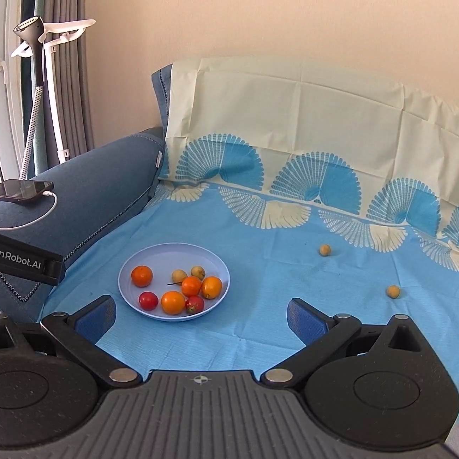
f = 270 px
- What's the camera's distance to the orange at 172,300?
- 0.396m
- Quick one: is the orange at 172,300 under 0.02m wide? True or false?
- false
